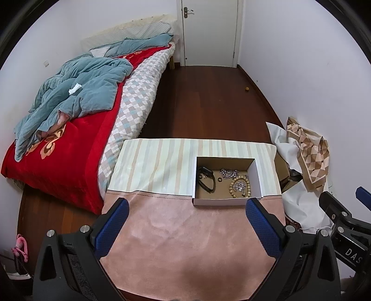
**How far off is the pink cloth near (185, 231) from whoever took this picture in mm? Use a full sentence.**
The pink cloth near (185, 231) is at a depth of 345 mm.

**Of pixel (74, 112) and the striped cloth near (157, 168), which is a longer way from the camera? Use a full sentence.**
From the camera's viewpoint, the farther of pixel (74, 112) and the striped cloth near (157, 168) is pixel (74, 112).

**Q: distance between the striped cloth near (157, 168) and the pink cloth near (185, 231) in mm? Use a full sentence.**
Measured in 3D, the distance from the striped cloth near (157, 168) to the pink cloth near (185, 231) is 212 mm.

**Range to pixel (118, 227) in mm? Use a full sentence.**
In camera coordinates, pixel (118, 227) has a depth of 85 mm.

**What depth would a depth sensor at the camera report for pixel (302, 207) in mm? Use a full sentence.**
The depth of pixel (302, 207) is 581 mm.

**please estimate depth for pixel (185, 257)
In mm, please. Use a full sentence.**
Relative to the camera, pixel (185, 257) sits at a depth of 303 mm.

